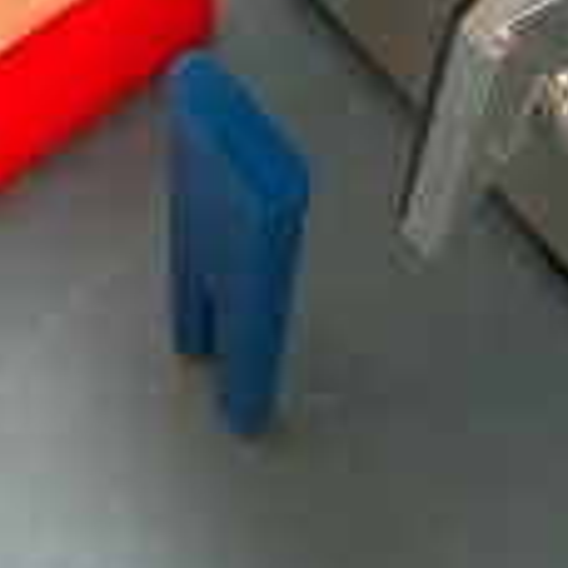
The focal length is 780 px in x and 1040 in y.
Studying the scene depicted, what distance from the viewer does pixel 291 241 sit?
0.182m

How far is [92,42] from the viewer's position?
268 millimetres

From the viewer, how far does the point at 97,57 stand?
0.274m

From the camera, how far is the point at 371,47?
30.8cm

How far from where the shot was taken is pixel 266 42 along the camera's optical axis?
12.50 inches

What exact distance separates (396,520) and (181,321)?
81mm

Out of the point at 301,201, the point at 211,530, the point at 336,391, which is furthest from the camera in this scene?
the point at 336,391

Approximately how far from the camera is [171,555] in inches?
9.46

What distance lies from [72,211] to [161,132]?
0.042 meters

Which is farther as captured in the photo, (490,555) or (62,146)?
(62,146)

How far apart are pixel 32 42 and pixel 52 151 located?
0.046 m

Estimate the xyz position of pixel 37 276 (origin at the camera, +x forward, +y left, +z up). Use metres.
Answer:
(0.268, 0.087, 0.002)

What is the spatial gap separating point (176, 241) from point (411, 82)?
125mm

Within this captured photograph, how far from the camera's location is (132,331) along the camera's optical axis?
26.5cm

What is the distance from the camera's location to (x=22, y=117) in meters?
0.265

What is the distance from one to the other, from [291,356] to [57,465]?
0.265 ft

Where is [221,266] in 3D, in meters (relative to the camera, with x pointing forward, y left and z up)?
(0.199, 0.016, 0.004)

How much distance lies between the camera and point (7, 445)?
0.246 meters

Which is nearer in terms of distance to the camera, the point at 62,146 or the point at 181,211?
the point at 181,211

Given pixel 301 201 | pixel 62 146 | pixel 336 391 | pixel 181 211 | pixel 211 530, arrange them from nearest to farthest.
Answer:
1. pixel 301 201
2. pixel 181 211
3. pixel 211 530
4. pixel 336 391
5. pixel 62 146

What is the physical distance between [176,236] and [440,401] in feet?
0.338

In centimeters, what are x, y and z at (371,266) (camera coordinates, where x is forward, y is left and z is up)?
(28.4, -3.1, 0.5)

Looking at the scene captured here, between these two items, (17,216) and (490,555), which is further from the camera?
(17,216)
